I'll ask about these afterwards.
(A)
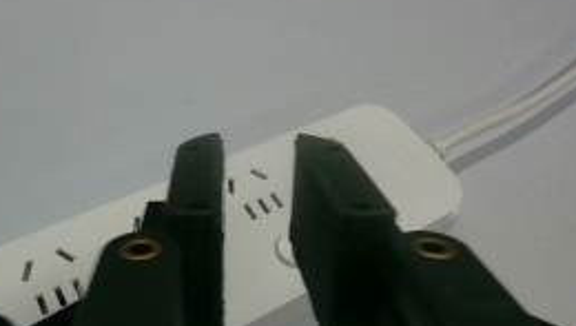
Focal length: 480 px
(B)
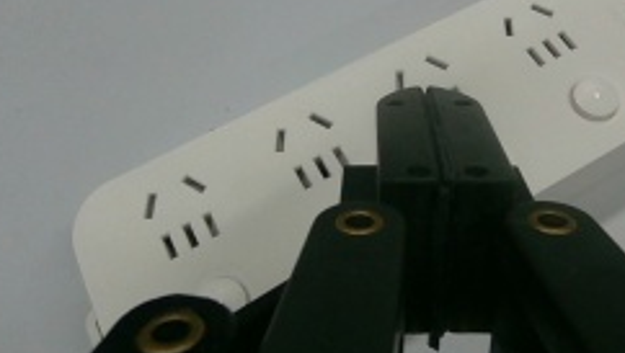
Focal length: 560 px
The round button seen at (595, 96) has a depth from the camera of 16 cm.
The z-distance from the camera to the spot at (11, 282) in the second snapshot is 20 cm.
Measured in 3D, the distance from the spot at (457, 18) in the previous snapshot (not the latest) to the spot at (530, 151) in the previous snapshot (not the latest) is 13 cm.
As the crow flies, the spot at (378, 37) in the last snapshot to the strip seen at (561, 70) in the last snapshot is 8 cm.
